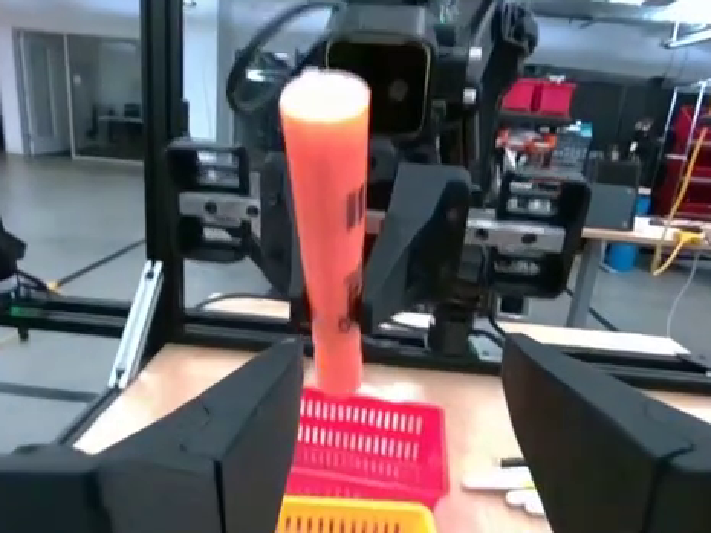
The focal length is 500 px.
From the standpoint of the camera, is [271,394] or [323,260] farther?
[323,260]

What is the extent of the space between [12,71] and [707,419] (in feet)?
20.174

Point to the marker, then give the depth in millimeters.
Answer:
[324,222], 119 millimeters

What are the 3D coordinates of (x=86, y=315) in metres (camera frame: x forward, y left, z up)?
(0.637, 0.350, -0.064)

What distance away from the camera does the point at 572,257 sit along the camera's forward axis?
21.0cm

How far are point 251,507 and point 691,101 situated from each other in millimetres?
5593

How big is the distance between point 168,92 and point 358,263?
0.485 m

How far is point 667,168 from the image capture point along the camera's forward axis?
4375 millimetres

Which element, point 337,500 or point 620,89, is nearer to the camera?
point 337,500

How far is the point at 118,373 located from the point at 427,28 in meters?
0.479

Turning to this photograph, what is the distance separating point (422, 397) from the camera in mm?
554

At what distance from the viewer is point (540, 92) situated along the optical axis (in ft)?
6.948

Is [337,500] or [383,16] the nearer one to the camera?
[383,16]

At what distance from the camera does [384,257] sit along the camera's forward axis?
6.37 inches

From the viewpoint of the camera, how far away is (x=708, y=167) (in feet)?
14.688

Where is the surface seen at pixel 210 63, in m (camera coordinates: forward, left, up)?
(5.040, 1.486, 2.077)

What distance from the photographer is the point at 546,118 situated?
210.4 centimetres

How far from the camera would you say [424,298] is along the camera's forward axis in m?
0.202
